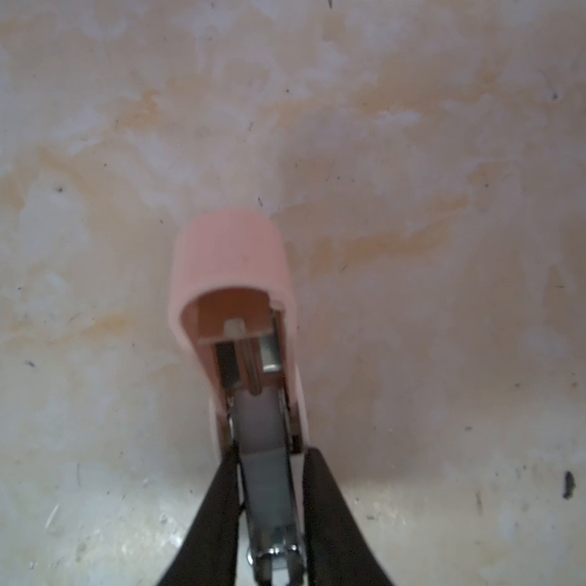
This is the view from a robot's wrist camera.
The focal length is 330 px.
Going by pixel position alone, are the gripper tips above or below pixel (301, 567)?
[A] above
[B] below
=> A
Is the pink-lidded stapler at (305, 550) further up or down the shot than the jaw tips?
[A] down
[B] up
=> A
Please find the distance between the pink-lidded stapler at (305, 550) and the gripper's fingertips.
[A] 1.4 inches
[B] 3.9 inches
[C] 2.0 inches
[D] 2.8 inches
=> A
